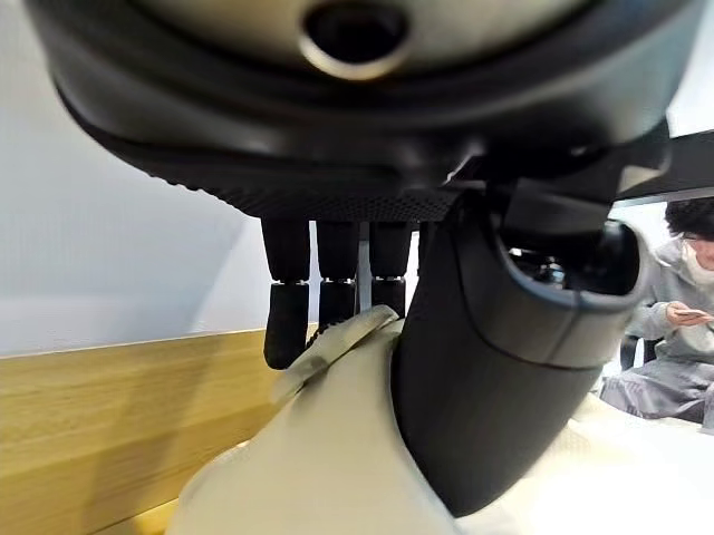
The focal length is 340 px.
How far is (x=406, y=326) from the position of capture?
0.076 m

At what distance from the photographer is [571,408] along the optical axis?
0.228 ft

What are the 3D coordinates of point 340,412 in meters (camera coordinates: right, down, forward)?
(-0.008, 0.032, 0.082)

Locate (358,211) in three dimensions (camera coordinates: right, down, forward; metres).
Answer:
(-0.004, -0.018, 0.089)

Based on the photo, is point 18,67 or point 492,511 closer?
point 492,511

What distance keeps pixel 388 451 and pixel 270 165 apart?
0.065m

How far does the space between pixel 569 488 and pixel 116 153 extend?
0.445 feet

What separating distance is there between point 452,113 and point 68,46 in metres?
0.055

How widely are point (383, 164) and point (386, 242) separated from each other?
79 mm

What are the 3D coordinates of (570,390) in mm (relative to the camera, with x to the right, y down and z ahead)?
(38, 21, 65)

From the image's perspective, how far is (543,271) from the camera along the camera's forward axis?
0.059m

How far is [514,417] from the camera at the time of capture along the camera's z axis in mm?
68

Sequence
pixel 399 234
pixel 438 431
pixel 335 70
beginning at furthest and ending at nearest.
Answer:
pixel 399 234 → pixel 438 431 → pixel 335 70

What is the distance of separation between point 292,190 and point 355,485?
64mm

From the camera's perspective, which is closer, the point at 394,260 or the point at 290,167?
the point at 290,167

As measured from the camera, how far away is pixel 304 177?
0.063 meters

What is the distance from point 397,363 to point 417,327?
14 mm

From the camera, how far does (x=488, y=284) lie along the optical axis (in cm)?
5.8

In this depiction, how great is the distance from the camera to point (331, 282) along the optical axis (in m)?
0.153

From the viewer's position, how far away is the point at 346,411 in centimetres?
8.2

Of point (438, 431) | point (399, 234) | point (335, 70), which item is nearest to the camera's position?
point (335, 70)

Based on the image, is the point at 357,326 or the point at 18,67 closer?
the point at 357,326

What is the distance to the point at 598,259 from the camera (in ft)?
0.198
